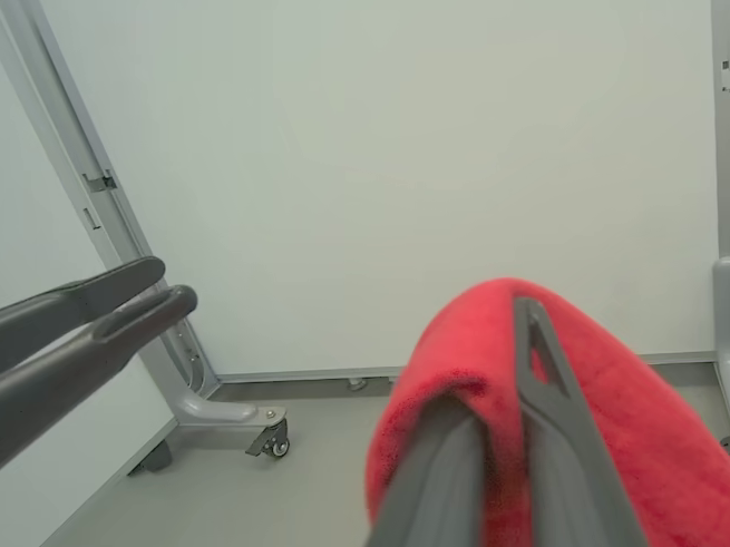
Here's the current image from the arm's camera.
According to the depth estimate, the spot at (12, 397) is 184 mm from the camera.
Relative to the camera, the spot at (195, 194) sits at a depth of 994 mm.
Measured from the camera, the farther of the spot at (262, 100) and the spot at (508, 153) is the spot at (262, 100).
